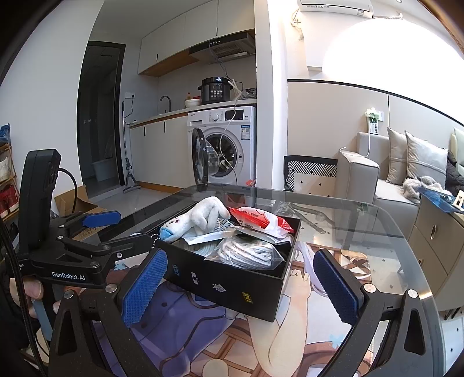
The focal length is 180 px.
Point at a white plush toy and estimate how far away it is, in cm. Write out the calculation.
Pixel: (203, 215)
Edges: (186, 212), (200, 235)
Span in pixels = sqrt((200 - 186)**2 + (235 - 212)**2) = 27 px
True span ~ 3.4 cm
Depth = focal length * true span / span in pixels = 180 * 3.4 / 27 = 22.7 cm
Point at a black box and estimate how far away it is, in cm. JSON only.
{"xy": [252, 293], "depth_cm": 15.5}
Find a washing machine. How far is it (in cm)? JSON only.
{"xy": [206, 126], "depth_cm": 132.2}
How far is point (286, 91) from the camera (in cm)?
142.0
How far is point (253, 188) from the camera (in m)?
0.64
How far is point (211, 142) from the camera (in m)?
1.37
